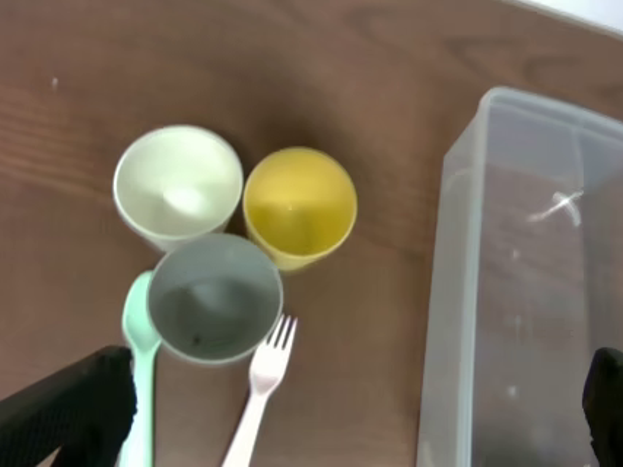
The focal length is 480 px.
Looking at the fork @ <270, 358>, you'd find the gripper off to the right in this shot.
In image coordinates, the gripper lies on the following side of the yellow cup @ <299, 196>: right.
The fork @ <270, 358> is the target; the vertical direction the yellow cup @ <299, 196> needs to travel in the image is down.
